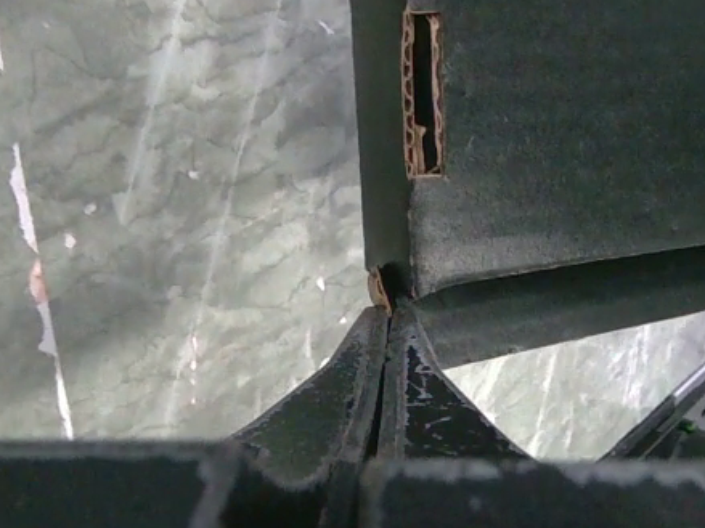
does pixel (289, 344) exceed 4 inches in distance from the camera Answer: yep
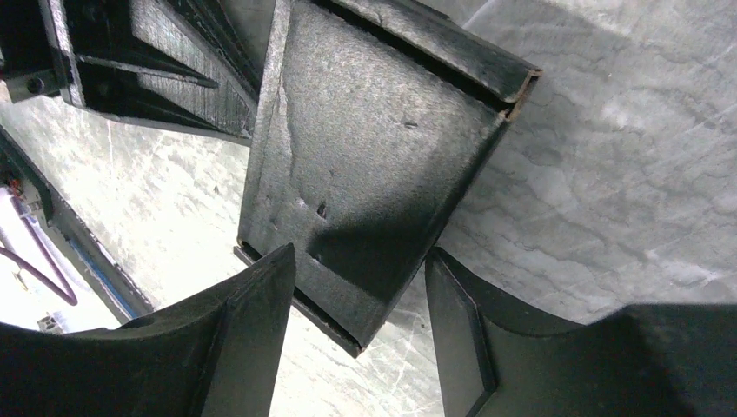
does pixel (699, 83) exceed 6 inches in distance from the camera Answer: nope
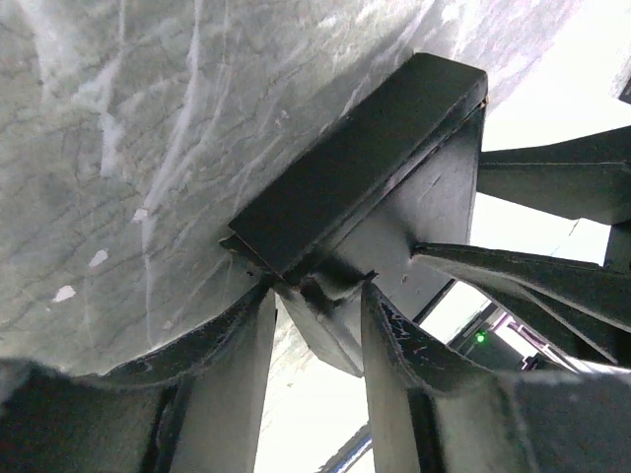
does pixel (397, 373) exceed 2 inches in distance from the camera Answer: yep
